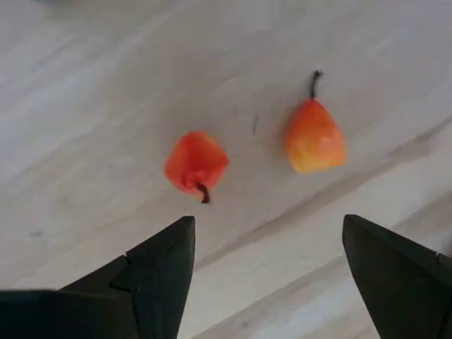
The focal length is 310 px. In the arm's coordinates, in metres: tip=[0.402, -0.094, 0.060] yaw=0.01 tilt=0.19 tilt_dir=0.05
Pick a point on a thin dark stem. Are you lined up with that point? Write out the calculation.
Thin dark stem: pixel (317, 74)
Spot straight below the gripper: (236, 169)
Gap right in the image ≈ 0.043 m
Gap up in the image ≈ 0.050 m
Image right, in the arm's axes = (cos(yaw), sin(yaw)) = (cos(0.01), sin(0.01)) = (1.000, 0.010)
Image up, in the arm's axes = (-sin(yaw), cos(yaw)) = (-0.010, 1.000)
Move = gap right * image right + gap up * image up = 0.043 * (1.000, 0.010) + 0.050 * (-0.010, 1.000) = (0.042, 0.050) m
Goal = tip + move = (0.402, -0.094) + (0.042, 0.050) = (0.444, -0.044) m
Length of the move = sqrt(0.042^2 + 0.050^2) = 0.065 m
Lined up (within 0.02 m)? 0.065 >= 0.02, so no
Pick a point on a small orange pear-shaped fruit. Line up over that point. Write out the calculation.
Small orange pear-shaped fruit: pixel (315, 149)
Spot straight below the gripper: (236, 169)
Gap right in the image ≈ 0.035 m
Gap up in the image ≈ 0.017 m
Image right, in the arm's axes = (cos(yaw), sin(yaw)) = (cos(0.01), sin(0.01)) = (1.000, 0.010)
Image up, in the arm's axes = (-sin(yaw), cos(yaw)) = (-0.010, 1.000)
Move = gap right * image right + gap up * image up = 0.035 * (1.000, 0.010) + 0.017 * (-0.010, 1.000) = (0.035, 0.017) m
Goal = tip + move = (0.402, -0.094) + (0.035, 0.017) = (0.437, -0.077) m
Length of the move = sqrt(0.035^2 + 0.017^2) = 0.039 m
Lined up already (within 0.02 m)? 0.039 >= 0.02, so no
